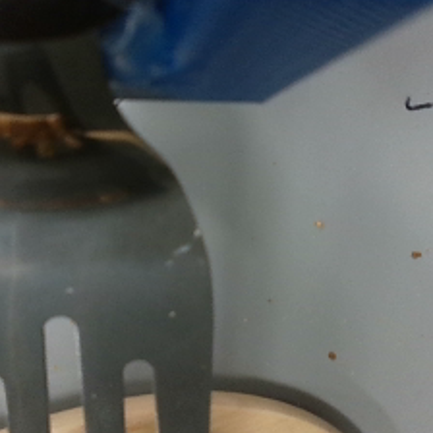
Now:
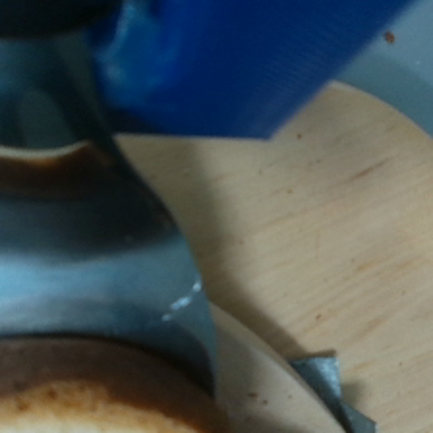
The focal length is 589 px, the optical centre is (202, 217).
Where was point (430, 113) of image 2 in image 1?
[359, 407]
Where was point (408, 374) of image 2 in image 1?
out of view
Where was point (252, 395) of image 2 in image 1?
out of view
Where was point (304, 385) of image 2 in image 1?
out of view
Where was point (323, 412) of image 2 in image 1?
out of view
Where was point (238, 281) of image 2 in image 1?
out of view
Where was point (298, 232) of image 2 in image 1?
out of view
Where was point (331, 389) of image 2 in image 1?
out of view
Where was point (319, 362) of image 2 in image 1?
out of view
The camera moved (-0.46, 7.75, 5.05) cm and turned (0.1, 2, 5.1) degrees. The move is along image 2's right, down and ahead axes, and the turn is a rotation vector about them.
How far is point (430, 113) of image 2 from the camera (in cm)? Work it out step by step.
Same point in image 1: (359, 407)
Lens distortion: small
With the camera's turn undone = (359, 407) rotated by (-0.1, -2, -5.1) degrees = (353, 393)
Shift in y = 393 - 113 = 280 px
Pixels from centre = 393 - 217 = 176 px
Depth = (focal length * move down - pixels from centre * move ahead) / shift = (589 * 7.75 - 176 * 5.05) / 280 = (4564.75 - 888.8) / 280 = 3675.95 / 280 = 13.1 cm
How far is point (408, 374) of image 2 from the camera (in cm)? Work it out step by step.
Same point in image 1: out of view, so can't triangulate
Estimated depth: about 12.6 cm
